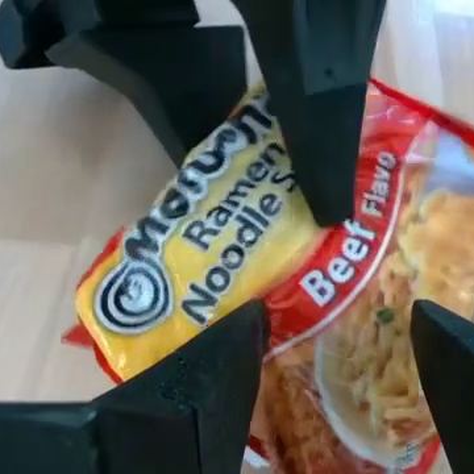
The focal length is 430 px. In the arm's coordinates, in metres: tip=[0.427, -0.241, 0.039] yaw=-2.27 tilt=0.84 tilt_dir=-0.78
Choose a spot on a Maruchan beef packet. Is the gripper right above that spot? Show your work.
Maruchan beef packet: at (440, 241)
Going straight down, the gripper lands at: (335, 315)
Error right in the image ~ 0.029 m
Error up in the image ~ 0.020 m
Image right, in the arm's axes = (cos(yaw), sin(yaw)) = (cos(-2.27), sin(-2.27)) = (-0.644, -0.765)
Image up, in the arm's axes = (-sin(yaw), cos(yaw)) = (0.765, -0.644)
Move = error right * image right + error up * image up = 0.029 * (-0.644, -0.765) + 0.020 * (0.765, -0.644) = (-0.003, -0.035) m
New position = tip + move = (0.427, -0.241) + (-0.003, -0.035) = (0.424, -0.276) m
Distance to move = sqrt((-0.003)**2 + (-0.035)**2) = 0.035 m
Lined up (within 0.02 m)? 0.035 >= 0.02, so no
